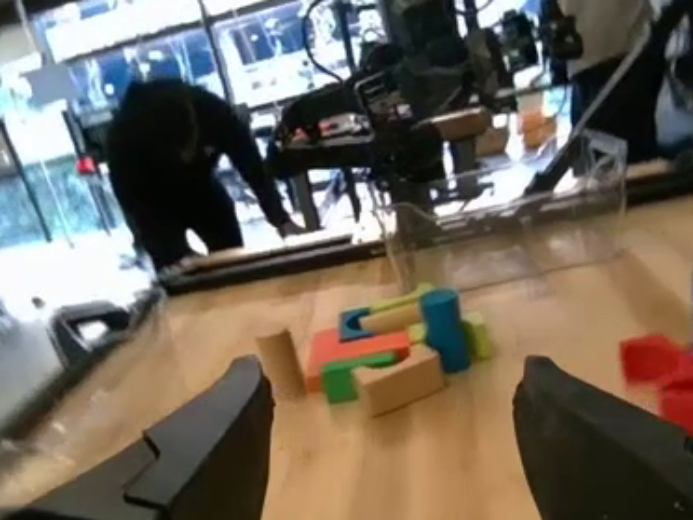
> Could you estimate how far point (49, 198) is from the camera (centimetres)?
342.1
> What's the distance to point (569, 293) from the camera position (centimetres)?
48.3
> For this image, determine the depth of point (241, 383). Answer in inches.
3.6
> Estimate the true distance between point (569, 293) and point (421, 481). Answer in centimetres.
22.4
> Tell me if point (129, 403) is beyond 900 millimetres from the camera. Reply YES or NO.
NO
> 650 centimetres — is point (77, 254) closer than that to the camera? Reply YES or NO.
YES
